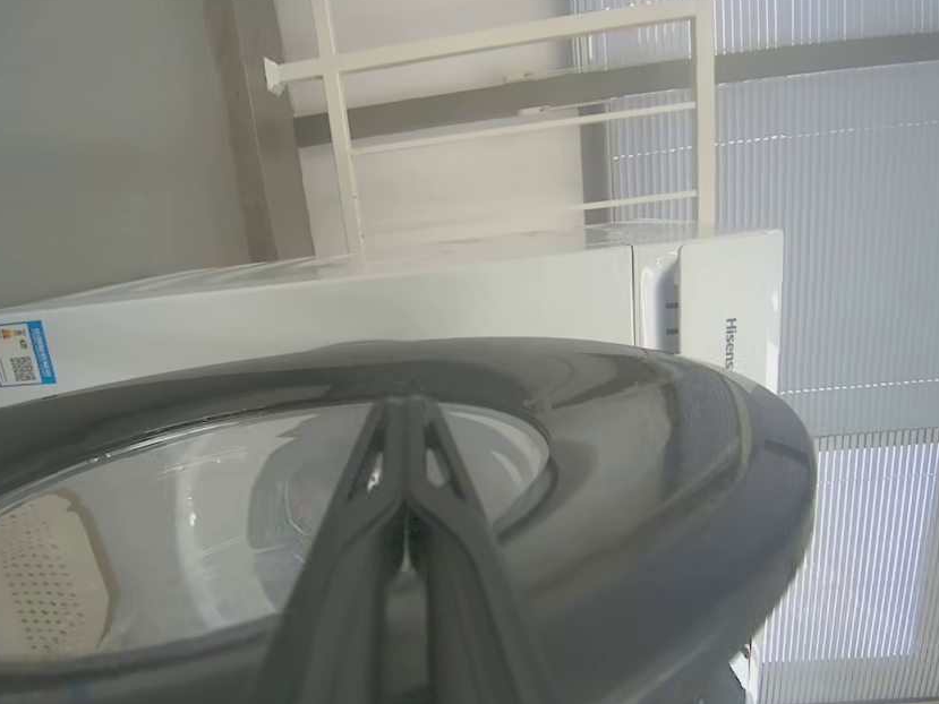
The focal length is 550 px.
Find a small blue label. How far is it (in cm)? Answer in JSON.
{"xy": [5, 348], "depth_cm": 53.5}
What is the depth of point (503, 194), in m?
1.17
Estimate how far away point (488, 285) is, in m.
0.45
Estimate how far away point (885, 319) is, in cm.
117.0
